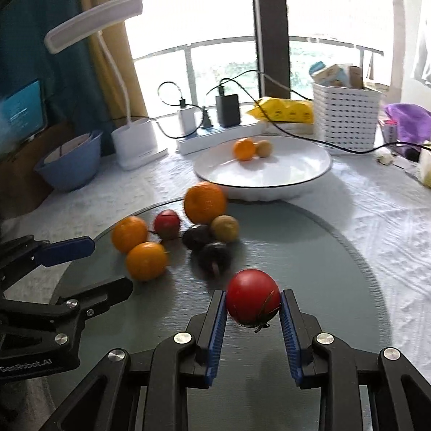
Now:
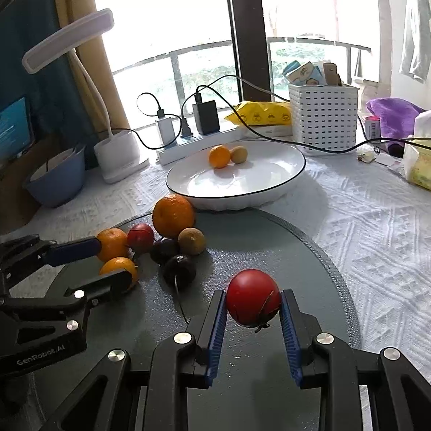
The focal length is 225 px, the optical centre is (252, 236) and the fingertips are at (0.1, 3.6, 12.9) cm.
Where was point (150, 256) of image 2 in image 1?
[182, 242]
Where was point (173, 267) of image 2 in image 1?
[209, 253]
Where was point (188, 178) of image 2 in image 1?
[215, 168]
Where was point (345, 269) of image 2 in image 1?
[372, 262]
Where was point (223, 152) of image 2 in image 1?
[249, 145]
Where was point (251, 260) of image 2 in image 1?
[282, 251]
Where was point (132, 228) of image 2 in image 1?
[159, 215]
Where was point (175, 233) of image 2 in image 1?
[208, 220]
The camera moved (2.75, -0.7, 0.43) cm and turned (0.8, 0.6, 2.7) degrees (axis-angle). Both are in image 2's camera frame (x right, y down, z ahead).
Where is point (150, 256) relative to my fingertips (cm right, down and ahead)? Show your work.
Match in image 1: (182, 242)
Lens distortion: too large to triangulate
Estimated depth ≈ 18.7 cm
Right of the camera ≈ -9.1 cm
Down from the camera ≈ 1.7 cm
From the fingertips = (right, down, depth) - fingertips = (-9.1, 1.7, 18.7) - (0.1, 3.6, 12.9) = (-9.2, -1.9, 5.8) cm
Would closing now pinch that exact spot? no
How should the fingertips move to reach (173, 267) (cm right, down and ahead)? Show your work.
Match in image 1: (209, 253)
Lens distortion: too large to triangulate
Estimated depth ≈ 16.3 cm
Right of the camera ≈ -6.0 cm
Down from the camera ≈ 2.3 cm
From the fingertips = (right, down, depth) - fingertips = (-6.0, 2.3, 16.3) - (0.1, 3.6, 12.9) = (-6.1, -1.3, 3.4) cm
Would closing now pinch that exact spot? no
